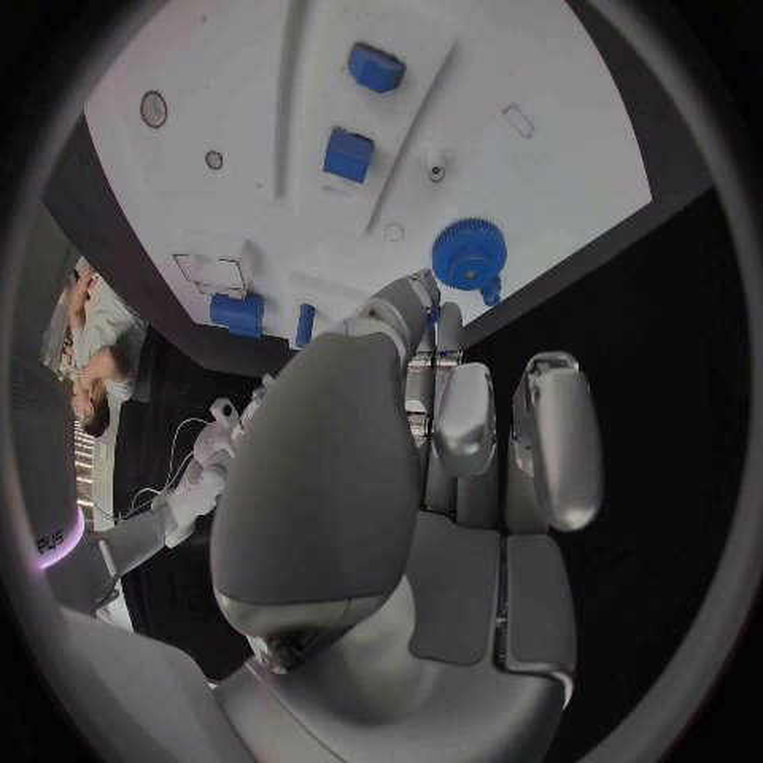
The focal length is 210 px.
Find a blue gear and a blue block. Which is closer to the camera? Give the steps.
Blue gear: pixel (468, 255), depth ≈ 13.4 cm
Blue block: pixel (348, 154), depth ≈ 7.6 cm
Compare the depths: 7.6 < 13.4
Answer: blue block
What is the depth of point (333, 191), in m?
0.11
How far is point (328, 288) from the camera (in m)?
0.19
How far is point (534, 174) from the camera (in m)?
0.09
